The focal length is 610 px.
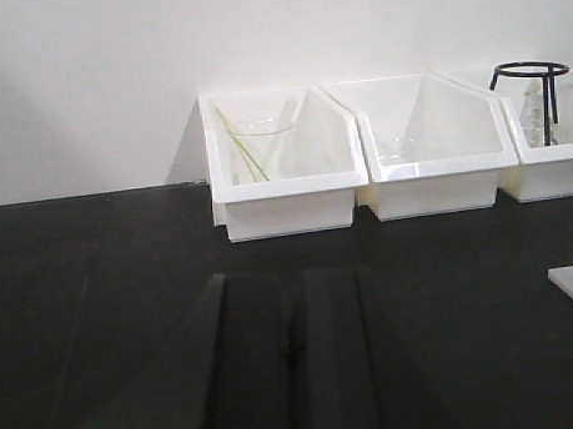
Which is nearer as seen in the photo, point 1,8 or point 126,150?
point 1,8

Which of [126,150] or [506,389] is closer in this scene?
[506,389]

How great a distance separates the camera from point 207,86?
0.780 metres

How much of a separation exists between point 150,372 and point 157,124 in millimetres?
728

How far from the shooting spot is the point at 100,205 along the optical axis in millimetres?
759

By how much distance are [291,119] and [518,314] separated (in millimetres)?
410

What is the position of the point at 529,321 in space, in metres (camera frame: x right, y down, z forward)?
(0.182, 0.079, 0.471)

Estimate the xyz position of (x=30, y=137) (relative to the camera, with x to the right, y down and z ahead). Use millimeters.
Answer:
(-318, -96, 762)

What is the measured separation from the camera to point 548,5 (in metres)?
0.821

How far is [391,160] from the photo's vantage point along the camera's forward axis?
0.823 m

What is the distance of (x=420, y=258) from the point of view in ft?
1.876

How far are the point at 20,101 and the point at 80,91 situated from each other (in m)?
0.071

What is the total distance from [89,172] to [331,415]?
76.6 centimetres

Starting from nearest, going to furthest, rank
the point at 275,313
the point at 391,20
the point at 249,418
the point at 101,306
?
the point at 249,418 → the point at 275,313 → the point at 101,306 → the point at 391,20

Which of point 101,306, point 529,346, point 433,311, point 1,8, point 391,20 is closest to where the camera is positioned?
point 529,346

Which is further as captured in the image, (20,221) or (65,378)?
(20,221)

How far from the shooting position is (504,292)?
1.679 feet

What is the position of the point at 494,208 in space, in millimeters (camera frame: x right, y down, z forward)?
(225, -6, 666)

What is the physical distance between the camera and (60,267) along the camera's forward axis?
0.607 metres

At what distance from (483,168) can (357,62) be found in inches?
10.19

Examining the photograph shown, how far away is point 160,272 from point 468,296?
0.277 metres

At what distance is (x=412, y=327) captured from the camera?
0.476 m

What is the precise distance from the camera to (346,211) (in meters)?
0.639
